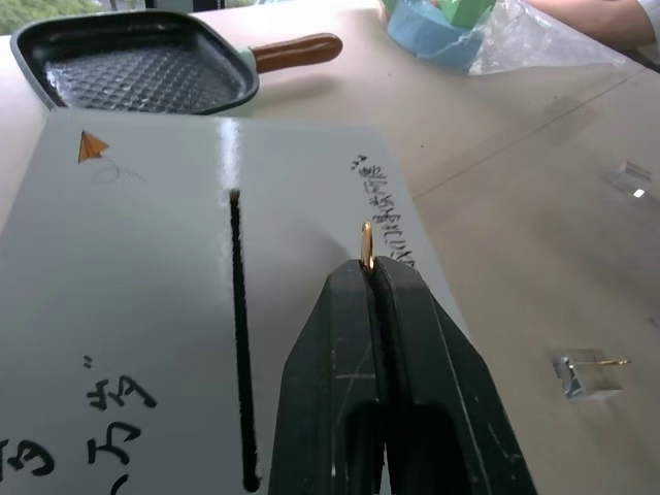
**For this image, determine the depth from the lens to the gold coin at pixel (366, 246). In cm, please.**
11.4cm.

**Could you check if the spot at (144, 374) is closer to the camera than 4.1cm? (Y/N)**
N.

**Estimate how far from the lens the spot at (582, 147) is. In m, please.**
0.470m.

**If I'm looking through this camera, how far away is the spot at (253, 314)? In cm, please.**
10.2cm.

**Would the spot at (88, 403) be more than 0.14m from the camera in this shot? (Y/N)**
N.

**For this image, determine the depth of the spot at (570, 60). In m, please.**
0.604m.

